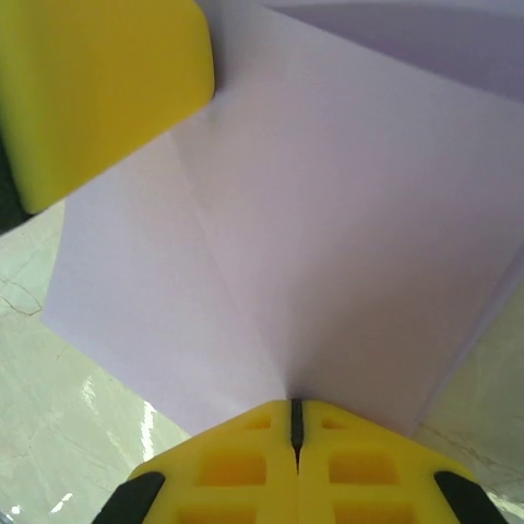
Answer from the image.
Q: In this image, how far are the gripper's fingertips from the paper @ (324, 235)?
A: 44 millimetres.
